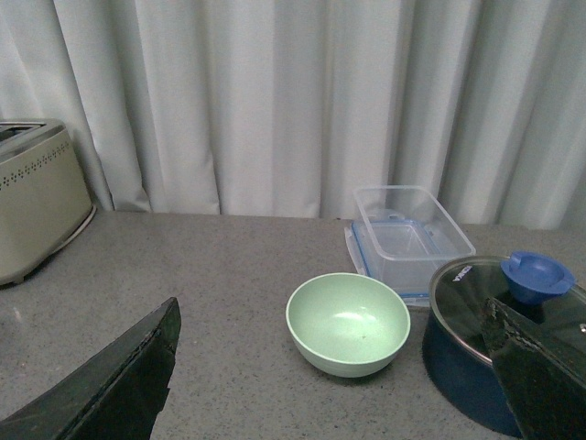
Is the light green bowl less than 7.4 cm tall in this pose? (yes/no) Yes.
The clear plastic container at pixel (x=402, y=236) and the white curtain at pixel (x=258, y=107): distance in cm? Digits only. 32.4
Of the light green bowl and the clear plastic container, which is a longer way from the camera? clear plastic container
